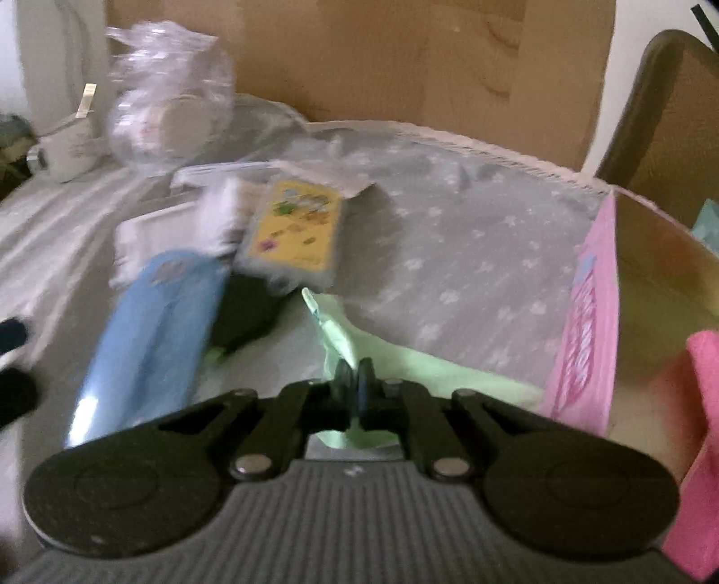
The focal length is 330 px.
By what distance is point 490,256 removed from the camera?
0.742 feet

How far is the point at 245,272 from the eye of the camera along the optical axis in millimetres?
179

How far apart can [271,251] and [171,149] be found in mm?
235

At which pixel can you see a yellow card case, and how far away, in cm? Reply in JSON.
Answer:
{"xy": [296, 224], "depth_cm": 19.3}

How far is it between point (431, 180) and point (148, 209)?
0.858 ft

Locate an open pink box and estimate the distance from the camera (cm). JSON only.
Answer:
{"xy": [588, 323], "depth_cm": 13.2}

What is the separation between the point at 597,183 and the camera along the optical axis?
0.835 ft

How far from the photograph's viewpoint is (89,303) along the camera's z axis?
17.1 centimetres

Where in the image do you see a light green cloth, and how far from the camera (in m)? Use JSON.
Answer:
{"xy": [404, 359], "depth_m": 0.143}

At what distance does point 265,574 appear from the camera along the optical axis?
3.2 cm

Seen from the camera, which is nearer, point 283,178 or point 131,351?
point 131,351

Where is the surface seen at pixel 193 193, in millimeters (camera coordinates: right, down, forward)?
(-127, -81, 236)

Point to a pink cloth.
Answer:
(705, 404)

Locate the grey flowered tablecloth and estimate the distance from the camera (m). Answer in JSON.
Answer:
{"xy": [449, 233], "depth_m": 0.243}

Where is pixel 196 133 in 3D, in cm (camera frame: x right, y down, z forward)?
(-17.4, -18.0, 31.0)

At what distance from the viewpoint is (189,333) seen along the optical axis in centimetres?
14.4

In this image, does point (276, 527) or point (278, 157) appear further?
point (278, 157)

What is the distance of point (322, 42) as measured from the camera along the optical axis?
0.28 metres

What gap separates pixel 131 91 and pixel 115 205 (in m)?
0.18

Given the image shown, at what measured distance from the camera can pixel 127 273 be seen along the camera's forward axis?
0.18 metres

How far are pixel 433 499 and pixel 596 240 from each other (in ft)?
0.69

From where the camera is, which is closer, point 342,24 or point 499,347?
point 499,347
